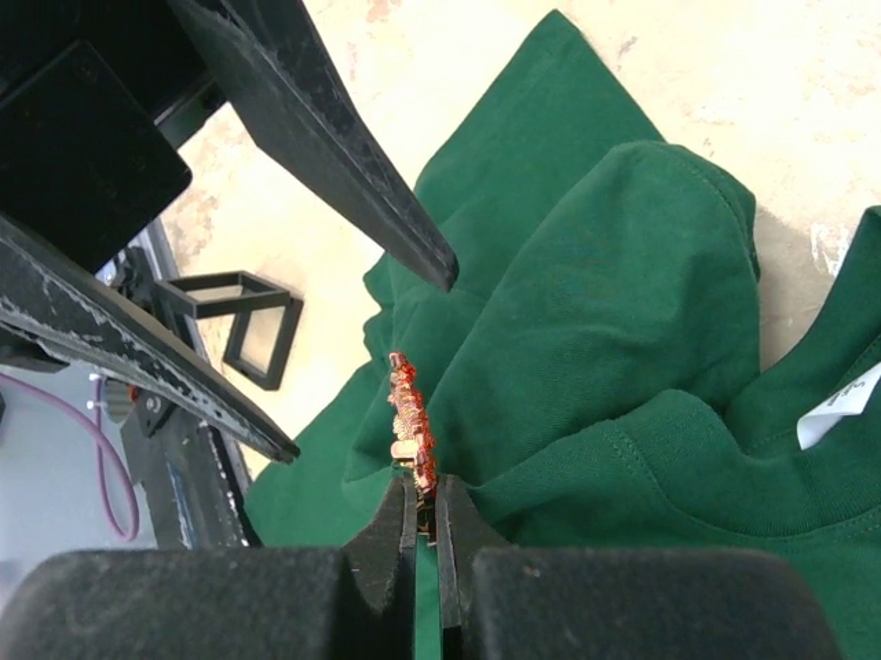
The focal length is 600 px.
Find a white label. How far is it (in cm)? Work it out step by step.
Location: (845, 404)
Endpoints: (798, 436), (877, 382)
Size in pixels = √((877 − 798)² + (436 − 382)²) = 96 px
Real size ≈ 2.6 cm
Distance from the camera = focal length × real size ÷ size in pixels = 600 × 2.6 ÷ 96 = 16.2 cm
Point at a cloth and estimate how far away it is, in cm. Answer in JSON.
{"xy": [614, 420], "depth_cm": 16.2}
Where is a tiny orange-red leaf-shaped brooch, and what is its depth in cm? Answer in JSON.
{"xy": [412, 450], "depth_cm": 13.3}
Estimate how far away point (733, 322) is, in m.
0.196
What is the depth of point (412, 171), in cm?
37.1
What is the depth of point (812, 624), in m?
0.031
